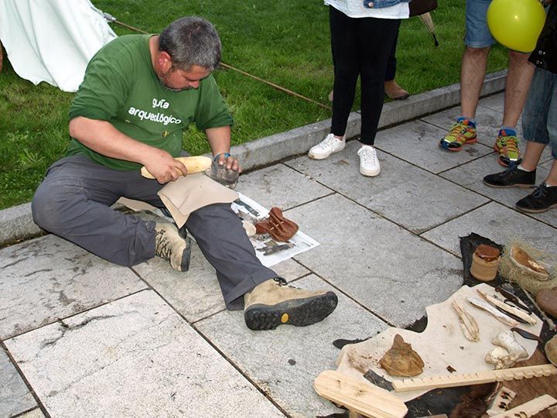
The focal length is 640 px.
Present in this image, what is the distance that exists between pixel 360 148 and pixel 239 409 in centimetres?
267

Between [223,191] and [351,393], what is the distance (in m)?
1.28

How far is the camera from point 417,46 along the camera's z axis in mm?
6855

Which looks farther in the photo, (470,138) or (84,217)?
(470,138)

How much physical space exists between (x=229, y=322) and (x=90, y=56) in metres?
3.12

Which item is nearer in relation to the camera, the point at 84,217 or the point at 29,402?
the point at 29,402

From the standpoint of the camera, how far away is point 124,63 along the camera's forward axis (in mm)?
3088

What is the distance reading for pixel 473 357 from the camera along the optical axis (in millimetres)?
2814

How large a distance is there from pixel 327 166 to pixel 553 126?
1512 millimetres

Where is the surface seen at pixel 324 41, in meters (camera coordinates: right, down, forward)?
(0.48, -1.76, 6.72)

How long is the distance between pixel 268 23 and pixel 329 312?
16.0 ft

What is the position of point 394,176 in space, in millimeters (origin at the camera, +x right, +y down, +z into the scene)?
(820, -233, 4531)

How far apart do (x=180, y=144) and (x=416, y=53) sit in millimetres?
3872

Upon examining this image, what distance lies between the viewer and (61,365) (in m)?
2.66

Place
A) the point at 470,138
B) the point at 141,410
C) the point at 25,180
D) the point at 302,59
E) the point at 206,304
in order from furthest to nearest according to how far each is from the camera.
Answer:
the point at 302,59
the point at 470,138
the point at 25,180
the point at 206,304
the point at 141,410

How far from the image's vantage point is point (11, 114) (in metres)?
4.61

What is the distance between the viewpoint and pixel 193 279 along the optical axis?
328cm

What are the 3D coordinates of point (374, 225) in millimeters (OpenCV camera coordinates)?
(586, 101, 3887)

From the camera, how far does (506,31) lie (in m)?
4.15

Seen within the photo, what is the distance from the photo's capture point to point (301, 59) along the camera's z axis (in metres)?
6.13

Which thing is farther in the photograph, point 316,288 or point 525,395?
point 316,288

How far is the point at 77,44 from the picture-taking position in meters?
5.21

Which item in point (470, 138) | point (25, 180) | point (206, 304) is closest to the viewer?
point (206, 304)
